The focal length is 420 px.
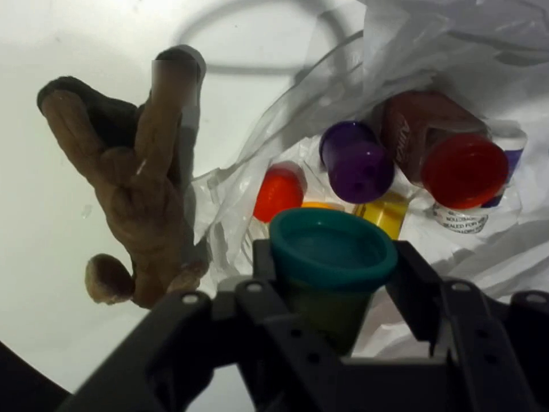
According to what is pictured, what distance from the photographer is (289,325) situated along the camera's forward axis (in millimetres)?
100

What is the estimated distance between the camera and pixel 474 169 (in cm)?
24.0

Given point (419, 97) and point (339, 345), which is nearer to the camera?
point (339, 345)

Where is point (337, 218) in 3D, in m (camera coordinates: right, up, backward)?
(0.026, -0.005, -0.179)

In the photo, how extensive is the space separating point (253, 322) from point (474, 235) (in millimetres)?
344

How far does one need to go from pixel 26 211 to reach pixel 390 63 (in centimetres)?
32.0

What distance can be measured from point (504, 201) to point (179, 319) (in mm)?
347

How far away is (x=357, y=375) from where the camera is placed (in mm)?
89

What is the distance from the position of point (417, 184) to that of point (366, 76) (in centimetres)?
7.3

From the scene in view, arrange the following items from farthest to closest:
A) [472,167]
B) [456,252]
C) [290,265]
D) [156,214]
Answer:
[456,252] → [156,214] → [472,167] → [290,265]

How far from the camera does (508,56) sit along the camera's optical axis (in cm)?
27.9

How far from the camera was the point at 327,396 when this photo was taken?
0.247 feet

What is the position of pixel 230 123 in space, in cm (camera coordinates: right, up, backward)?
(-3.5, 6.5, -32.9)

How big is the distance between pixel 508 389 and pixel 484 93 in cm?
28.2

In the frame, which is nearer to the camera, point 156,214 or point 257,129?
point 156,214

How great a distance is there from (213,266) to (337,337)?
7.64 inches

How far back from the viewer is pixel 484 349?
93 millimetres

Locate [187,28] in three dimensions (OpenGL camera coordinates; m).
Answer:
(-0.061, 0.124, -0.292)

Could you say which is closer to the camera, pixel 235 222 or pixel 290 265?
pixel 290 265

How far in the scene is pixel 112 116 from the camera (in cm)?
30.1

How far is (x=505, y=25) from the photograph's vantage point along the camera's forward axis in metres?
0.247

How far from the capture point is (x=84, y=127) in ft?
0.894

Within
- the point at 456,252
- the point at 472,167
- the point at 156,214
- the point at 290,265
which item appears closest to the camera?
the point at 290,265
